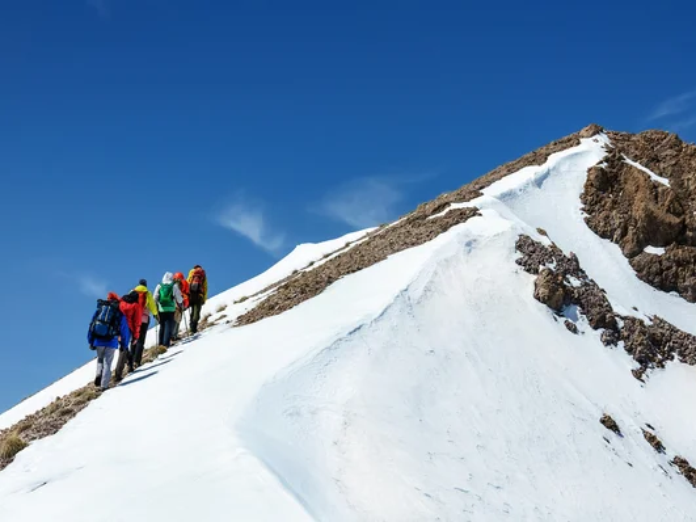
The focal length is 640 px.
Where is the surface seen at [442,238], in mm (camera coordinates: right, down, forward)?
(3117, -758, 21283)

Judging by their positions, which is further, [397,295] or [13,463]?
[397,295]

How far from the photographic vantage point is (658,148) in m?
28.8

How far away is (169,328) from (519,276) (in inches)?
415

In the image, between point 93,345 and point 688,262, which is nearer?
point 93,345

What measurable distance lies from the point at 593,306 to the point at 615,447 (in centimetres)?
591

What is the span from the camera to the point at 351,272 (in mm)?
21012

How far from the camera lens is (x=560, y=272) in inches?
790

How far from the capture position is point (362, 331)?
1468 centimetres

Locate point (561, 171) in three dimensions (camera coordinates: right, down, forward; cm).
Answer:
(900, -378, 2725)

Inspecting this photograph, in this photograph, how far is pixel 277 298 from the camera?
2030 centimetres

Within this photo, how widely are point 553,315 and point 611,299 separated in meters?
3.42

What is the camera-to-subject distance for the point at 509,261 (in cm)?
2002

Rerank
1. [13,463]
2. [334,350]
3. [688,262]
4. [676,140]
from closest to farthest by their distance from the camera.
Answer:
1. [13,463]
2. [334,350]
3. [688,262]
4. [676,140]

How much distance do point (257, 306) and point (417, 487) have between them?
11.4 meters

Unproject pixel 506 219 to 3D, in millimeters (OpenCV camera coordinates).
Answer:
(5536, -1442, 22538)

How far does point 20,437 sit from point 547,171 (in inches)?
867

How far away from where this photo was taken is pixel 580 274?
2095 centimetres

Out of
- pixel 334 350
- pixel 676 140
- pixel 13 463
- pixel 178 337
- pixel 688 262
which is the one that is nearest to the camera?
pixel 13 463

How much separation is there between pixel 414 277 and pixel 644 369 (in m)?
7.18

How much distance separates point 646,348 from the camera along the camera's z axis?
63.7 ft

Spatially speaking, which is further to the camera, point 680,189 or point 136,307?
point 680,189

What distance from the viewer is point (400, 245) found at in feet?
73.1
